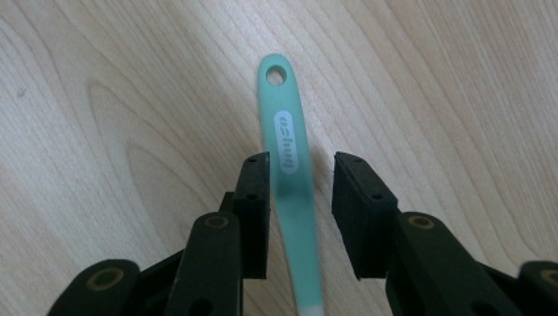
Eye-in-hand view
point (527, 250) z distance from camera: 13 centimeters
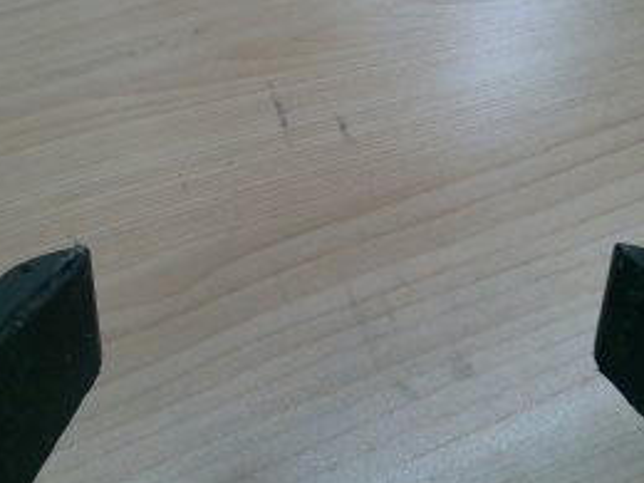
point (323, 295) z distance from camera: 17 centimeters
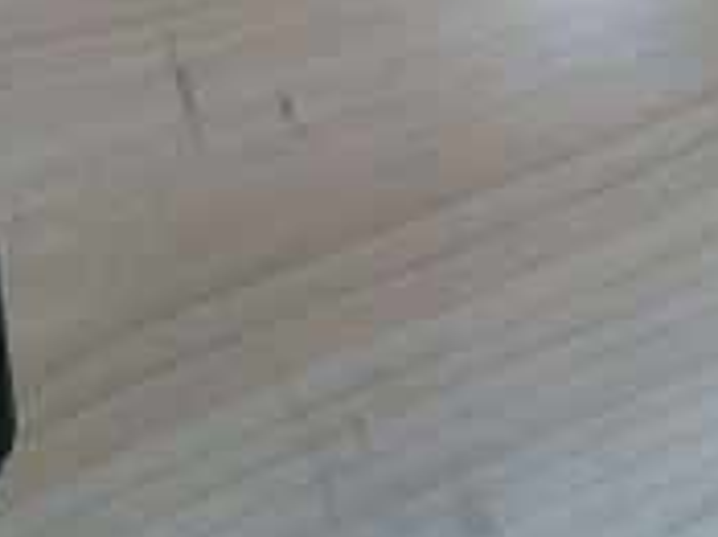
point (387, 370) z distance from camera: 17 centimeters
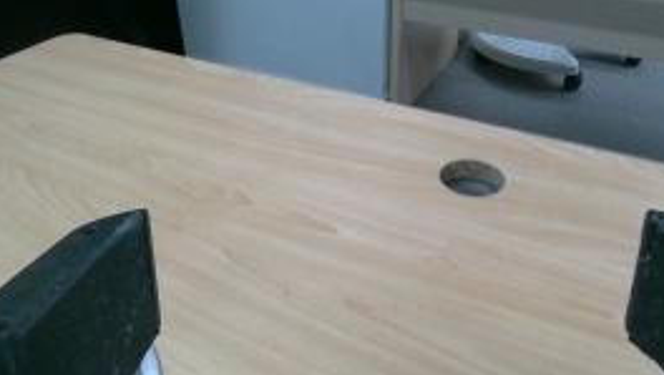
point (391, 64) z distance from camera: 157 centimeters
